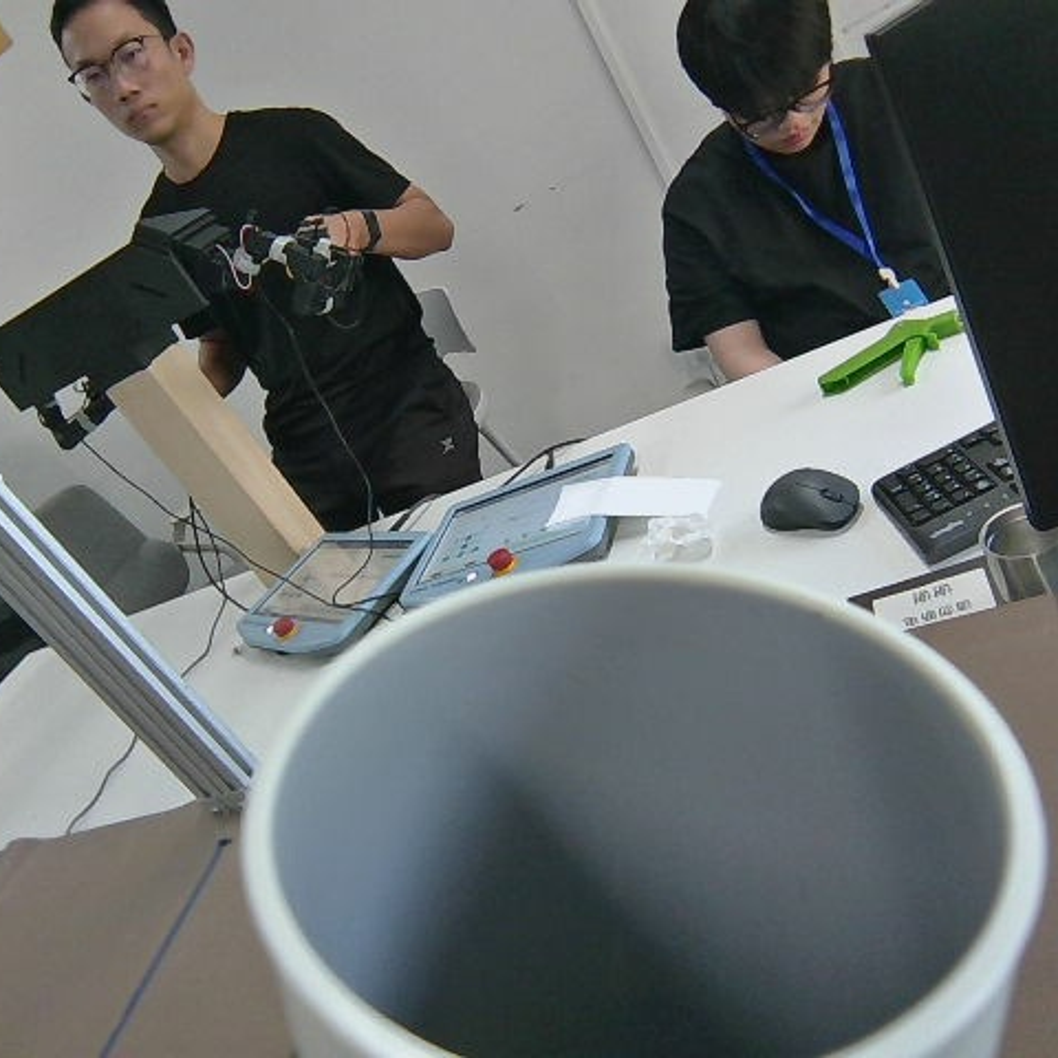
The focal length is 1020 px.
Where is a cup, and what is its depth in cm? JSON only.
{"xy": [598, 810], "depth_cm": 14.9}
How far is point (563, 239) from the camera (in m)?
2.514
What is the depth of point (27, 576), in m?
0.781
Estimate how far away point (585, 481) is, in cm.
125.7
